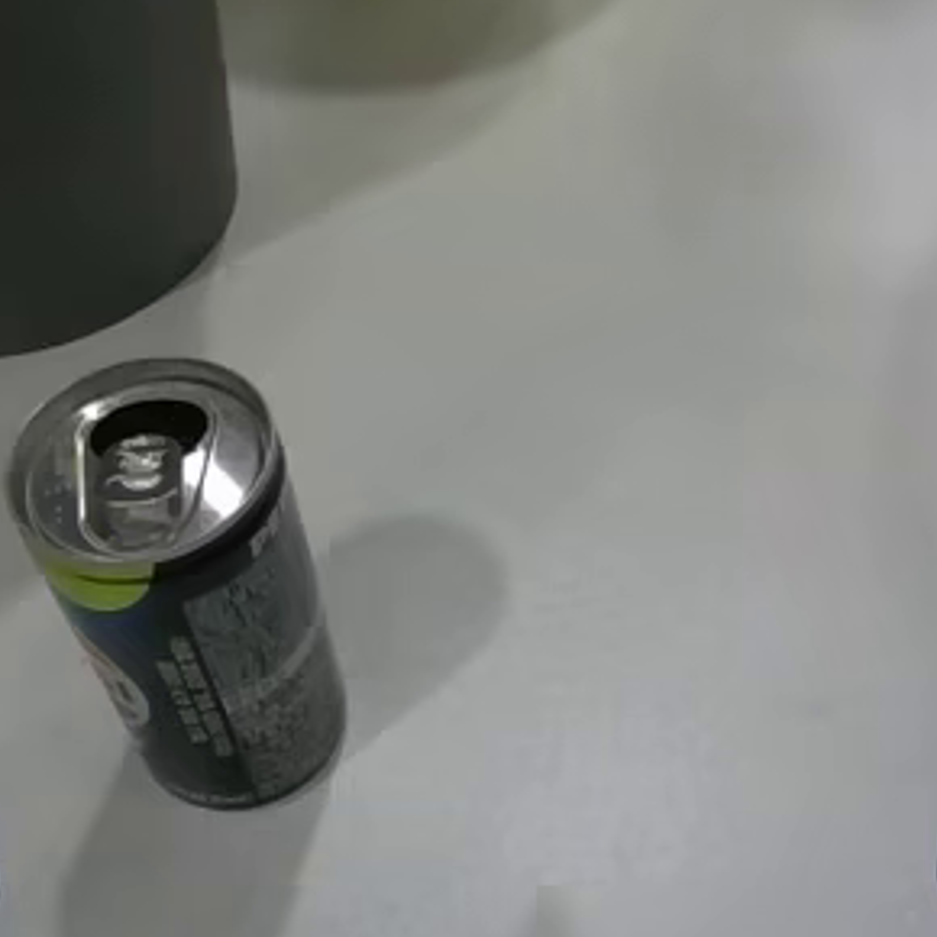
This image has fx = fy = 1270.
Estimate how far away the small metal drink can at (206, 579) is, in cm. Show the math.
Actual span ≈ 4.9 cm
Endpoints: (71, 625), (307, 546)
Apparent span = √((307 - 71)² + (625 - 546)²) = 249 px
Distance = focal length × actual span / apparent span = 1270 × 4.9 / 249 = 25.0 cm
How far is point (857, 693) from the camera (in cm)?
32.1
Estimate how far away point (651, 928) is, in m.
0.286
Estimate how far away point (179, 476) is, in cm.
24.3
